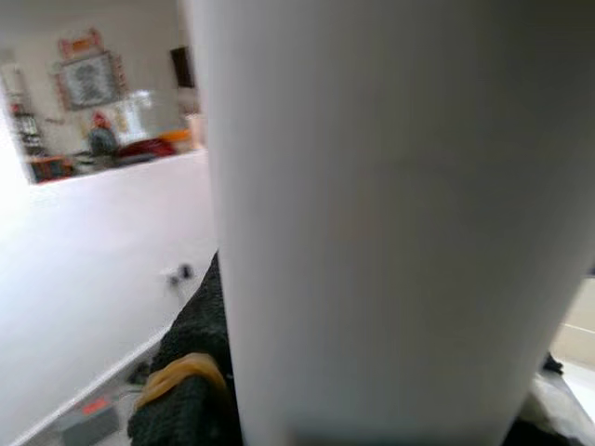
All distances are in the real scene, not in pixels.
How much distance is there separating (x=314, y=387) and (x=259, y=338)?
0.013m

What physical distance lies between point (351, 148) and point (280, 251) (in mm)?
19

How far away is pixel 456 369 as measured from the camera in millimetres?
61

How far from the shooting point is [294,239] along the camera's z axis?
5.5 centimetres

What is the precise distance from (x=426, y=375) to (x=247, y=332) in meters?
0.031

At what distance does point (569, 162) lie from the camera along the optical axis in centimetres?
5.1

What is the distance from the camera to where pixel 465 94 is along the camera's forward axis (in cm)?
4.8

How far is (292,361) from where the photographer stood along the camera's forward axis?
64 mm

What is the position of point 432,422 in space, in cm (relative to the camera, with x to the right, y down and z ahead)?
(2.3, 3.6, 6.6)

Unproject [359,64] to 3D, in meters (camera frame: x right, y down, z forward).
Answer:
(0.008, -0.020, 0.048)

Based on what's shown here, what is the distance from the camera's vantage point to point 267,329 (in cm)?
6.4

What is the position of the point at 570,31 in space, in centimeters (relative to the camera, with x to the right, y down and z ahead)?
(3.3, -2.3, 4.6)

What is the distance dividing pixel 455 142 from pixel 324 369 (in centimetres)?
4.1

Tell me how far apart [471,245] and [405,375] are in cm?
2.5

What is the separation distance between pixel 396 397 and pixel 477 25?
0.188 feet

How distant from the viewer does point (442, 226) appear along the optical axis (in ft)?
0.168

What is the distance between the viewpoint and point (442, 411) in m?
0.065

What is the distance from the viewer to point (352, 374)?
6.3 cm
